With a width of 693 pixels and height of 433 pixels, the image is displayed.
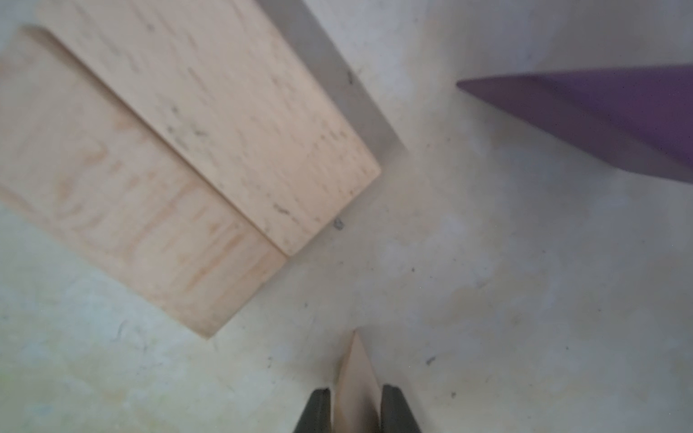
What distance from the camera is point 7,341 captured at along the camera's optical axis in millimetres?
84

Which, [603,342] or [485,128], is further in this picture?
[603,342]

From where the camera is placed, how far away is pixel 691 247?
10.7cm

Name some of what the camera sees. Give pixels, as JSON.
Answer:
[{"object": "wooden wedge", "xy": [356, 364]}]

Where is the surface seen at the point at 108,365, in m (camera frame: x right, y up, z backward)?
(-0.068, -0.040, -0.090)

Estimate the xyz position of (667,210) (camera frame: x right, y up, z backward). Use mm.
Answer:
(110, 2, -99)

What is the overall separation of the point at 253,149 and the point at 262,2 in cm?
3.1

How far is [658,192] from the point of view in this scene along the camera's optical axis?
9.6 cm

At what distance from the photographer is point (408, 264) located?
0.303 ft

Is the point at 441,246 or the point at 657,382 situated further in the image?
the point at 657,382

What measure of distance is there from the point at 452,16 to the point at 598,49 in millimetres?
43

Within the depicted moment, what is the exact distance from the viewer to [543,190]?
90 mm

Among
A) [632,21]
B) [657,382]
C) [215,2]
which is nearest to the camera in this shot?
[215,2]

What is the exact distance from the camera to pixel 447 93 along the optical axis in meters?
0.077

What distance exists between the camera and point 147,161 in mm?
62

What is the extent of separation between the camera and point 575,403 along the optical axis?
127mm

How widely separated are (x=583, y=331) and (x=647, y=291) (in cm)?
2.8

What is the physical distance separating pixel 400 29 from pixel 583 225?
83mm
